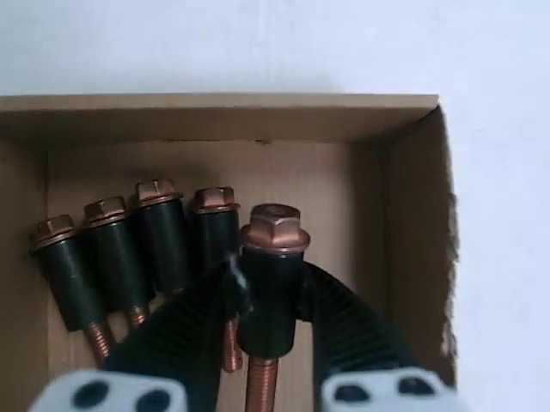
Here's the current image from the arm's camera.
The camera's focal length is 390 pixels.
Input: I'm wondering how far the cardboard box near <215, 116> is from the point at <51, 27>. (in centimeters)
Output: 9.5cm.
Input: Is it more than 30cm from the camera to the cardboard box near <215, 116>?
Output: No.
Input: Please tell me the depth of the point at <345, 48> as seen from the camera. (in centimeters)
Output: 18.5cm.
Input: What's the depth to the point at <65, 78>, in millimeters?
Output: 173mm.
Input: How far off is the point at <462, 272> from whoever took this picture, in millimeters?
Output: 188mm.
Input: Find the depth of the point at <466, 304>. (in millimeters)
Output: 188mm.
